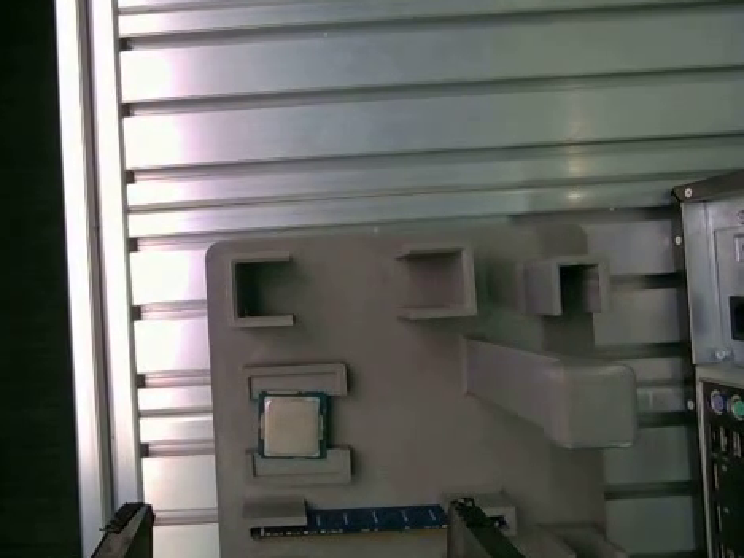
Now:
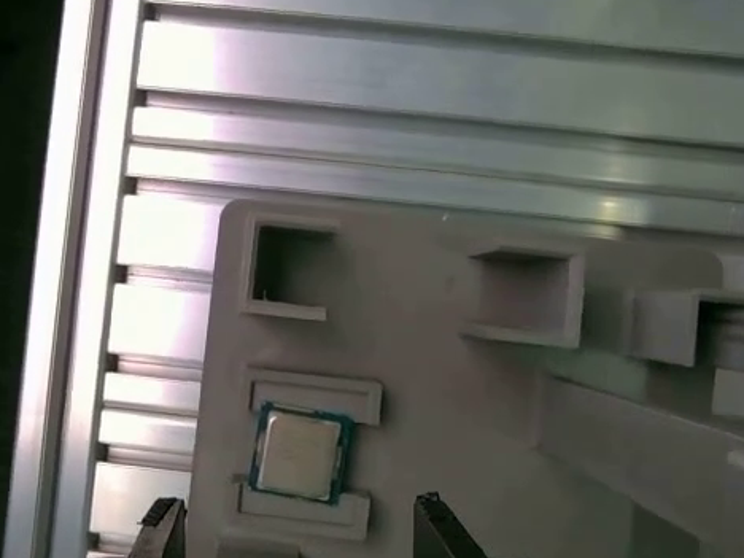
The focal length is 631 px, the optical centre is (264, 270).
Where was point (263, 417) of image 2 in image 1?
[261, 402]
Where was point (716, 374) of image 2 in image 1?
[592, 316]
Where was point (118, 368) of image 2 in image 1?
[146, 384]
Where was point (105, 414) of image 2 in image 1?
[142, 421]
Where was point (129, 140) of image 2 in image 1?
[127, 210]
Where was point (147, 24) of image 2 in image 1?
[125, 120]
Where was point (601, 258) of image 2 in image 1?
[495, 243]
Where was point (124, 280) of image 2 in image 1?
[140, 317]
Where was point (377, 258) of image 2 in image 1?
[328, 270]
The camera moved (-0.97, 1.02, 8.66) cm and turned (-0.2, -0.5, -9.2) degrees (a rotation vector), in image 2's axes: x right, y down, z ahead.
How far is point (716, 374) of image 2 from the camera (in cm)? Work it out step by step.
In image 1: (592, 316)
Lens distortion: small
Without the rotation = (592, 316) rotated by (0.2, 0.5, 9.2) degrees = (587, 366)
Disparity in x = 587 - 716 = -129 px
Pixels from centre = 587 - 264 = 323 px
Depth = (focal length * move right - pixels from centre * move ahead) / disparity = (631 * (-0.97) - 323 * 8.66) / (-129) = (-612.07 - 2797.18) / (-129) = -3409.25 / (-129) = 26.4 cm
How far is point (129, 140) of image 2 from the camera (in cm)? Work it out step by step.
In image 1: (127, 210)
Lens distortion: small
Without the rotation = (127, 210) rotated by (0.2, 0.5, 9.2) degrees = (144, 187)
Disparity in y = 187 - 140 = 47 px
Pixels from centre = 187 - 270 = -83 px
Depth = (focal length * move down - pixels from centre * move ahead) / disparity = (631 * 1.02 - (-83) * 8.66) / 47 = (643.62 - (-718.78)) / 47 = 1362.4 / 47 = 29.0 cm
